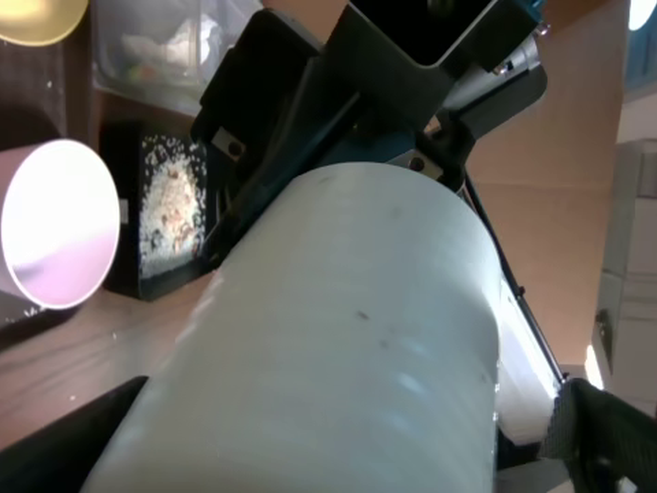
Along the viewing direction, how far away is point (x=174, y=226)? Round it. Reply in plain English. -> Roughly 58 centimeters.
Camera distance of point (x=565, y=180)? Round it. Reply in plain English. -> Roughly 90 centimeters.
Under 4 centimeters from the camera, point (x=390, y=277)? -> no
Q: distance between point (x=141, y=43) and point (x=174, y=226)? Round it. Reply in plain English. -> It comes to 22 centimeters.
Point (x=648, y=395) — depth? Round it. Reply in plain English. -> Point (x=648, y=395) sits about 268 centimeters away.
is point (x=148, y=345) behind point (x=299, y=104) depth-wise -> yes
